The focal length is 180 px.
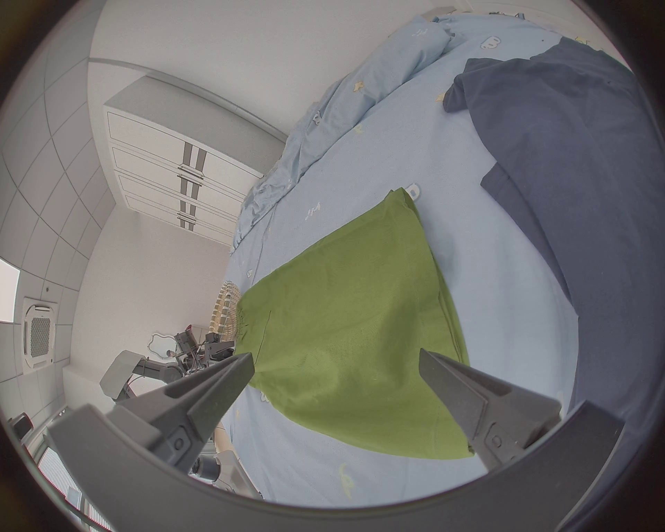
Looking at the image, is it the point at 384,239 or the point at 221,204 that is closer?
the point at 384,239

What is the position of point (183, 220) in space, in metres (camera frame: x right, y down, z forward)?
(-1.837, -0.574, 1.804)

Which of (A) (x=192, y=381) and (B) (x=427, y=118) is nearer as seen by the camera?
(A) (x=192, y=381)

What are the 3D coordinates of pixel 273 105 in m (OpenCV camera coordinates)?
(-0.465, -1.293, 1.109)

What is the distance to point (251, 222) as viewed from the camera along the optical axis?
2.891 ft

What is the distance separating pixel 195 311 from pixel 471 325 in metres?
3.787

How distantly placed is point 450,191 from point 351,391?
0.230 m

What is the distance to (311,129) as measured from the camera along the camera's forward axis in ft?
1.600

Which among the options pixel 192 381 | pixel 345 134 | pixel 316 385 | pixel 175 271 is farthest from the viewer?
pixel 175 271

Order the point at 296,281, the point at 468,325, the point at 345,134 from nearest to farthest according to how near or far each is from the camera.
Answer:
the point at 468,325 → the point at 296,281 → the point at 345,134

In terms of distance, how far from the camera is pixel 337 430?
14.6 cm

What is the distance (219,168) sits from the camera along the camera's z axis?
1.141 m

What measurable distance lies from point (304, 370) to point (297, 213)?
38.4 cm

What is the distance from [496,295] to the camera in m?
0.108

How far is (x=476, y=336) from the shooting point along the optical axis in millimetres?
110

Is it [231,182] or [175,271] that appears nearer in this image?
[231,182]

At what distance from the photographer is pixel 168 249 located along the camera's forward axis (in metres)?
2.197

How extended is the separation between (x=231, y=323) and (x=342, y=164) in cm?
54.9

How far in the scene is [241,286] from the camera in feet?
2.268

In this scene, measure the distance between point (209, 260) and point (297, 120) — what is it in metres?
2.417

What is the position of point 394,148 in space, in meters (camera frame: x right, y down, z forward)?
(0.101, -0.188, 0.248)

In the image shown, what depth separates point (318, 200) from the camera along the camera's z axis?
0.393m

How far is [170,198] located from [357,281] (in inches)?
88.04
